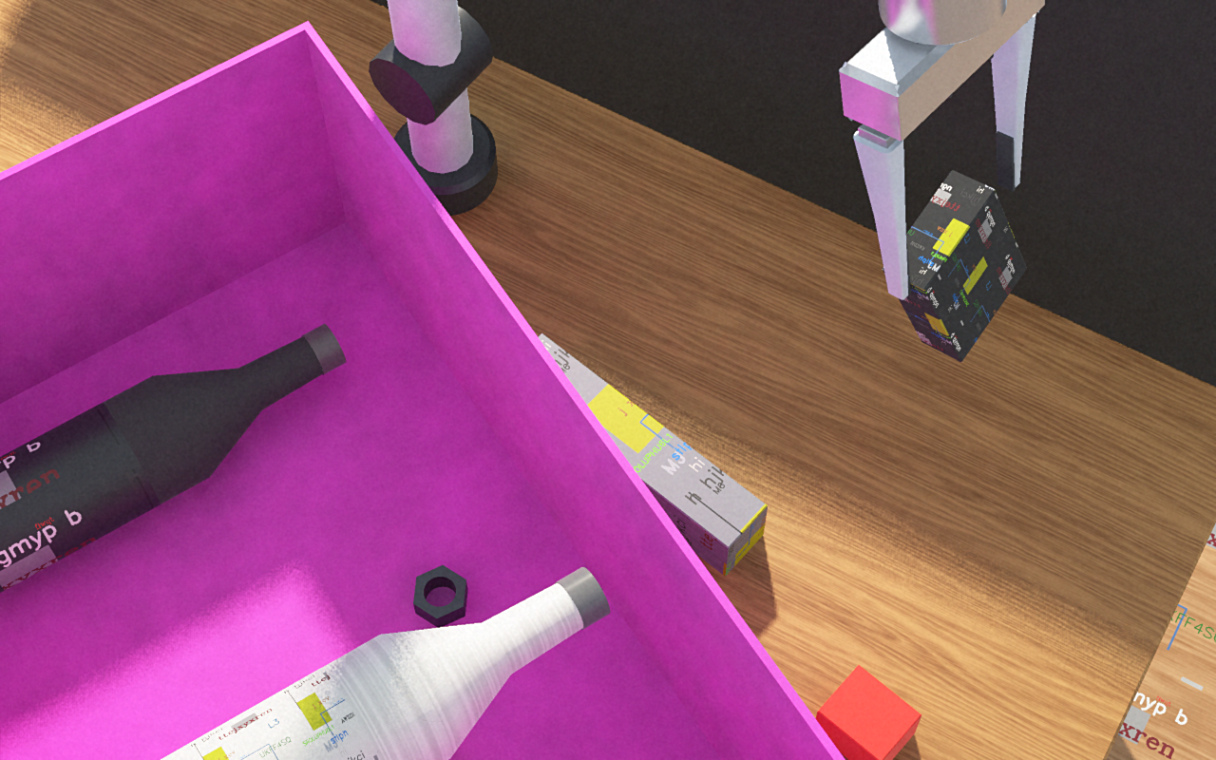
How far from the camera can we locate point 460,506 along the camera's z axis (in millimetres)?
1328

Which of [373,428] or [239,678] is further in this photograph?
[373,428]

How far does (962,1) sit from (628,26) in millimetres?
705

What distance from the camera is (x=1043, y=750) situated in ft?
4.099

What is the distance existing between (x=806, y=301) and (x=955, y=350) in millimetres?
282

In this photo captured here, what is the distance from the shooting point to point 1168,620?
1.291m

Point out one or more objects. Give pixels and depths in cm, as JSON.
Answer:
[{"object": "nut", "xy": [436, 581], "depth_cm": 129.3}, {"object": "box", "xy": [959, 265], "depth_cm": 108.8}]

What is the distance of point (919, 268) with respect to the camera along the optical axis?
1.077 m

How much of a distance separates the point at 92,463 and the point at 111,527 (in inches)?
1.93

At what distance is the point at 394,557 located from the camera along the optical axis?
1311mm

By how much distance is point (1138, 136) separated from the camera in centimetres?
141.2

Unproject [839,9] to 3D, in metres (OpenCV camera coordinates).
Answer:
(0.169, -0.271, 1.469)

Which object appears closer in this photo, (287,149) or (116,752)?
(116,752)

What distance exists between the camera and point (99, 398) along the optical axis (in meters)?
1.369

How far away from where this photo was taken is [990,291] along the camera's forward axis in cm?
113.1

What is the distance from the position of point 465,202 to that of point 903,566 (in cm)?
40.2

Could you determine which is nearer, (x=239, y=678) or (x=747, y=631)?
(x=747, y=631)

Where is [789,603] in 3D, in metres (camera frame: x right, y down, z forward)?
(0.117, 0.144, 1.297)
